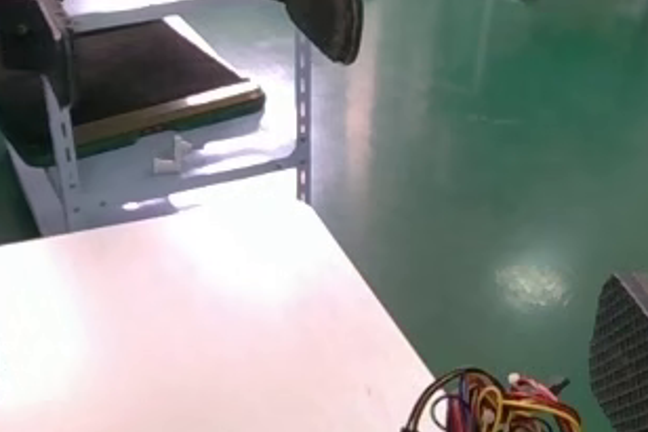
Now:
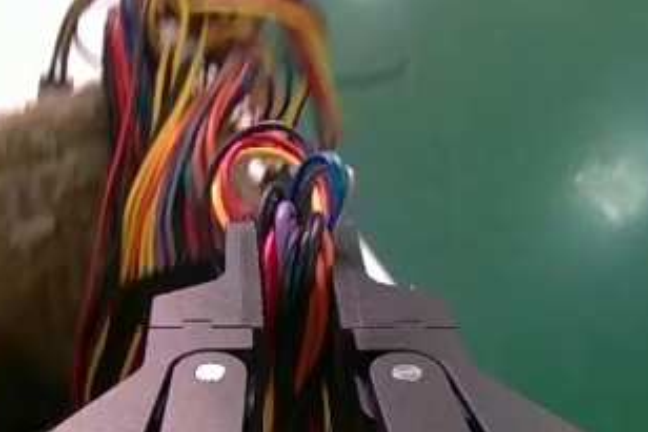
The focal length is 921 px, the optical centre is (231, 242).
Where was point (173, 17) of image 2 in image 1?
[491, 407]
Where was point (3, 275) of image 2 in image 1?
out of view
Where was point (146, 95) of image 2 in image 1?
out of view
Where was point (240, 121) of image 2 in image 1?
out of view
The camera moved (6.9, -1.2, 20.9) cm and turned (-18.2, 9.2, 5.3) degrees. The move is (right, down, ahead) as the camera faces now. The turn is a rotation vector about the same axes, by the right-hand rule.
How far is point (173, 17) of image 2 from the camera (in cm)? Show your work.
Match in image 1: (491, 407)
Lens distortion: small
Without the rotation = (491, 407) rotated by (18.2, -9.2, -5.3) degrees = (336, 94)
Shift in x = 336 - 173 = 163 px
Pixels from centre = 336 - 231 = 105 px
Depth = (focal length * move right - pixels from centre * move ahead) / shift = (921 * 6.9 - 105 * 20.9) / 163 = (6354.9 - 2194.5) / 163 = 4160.4 / 163 = 25.5 cm
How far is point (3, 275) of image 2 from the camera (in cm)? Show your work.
Match in image 1: out of view, so can't triangulate
Depth by eye: about 27.4 cm
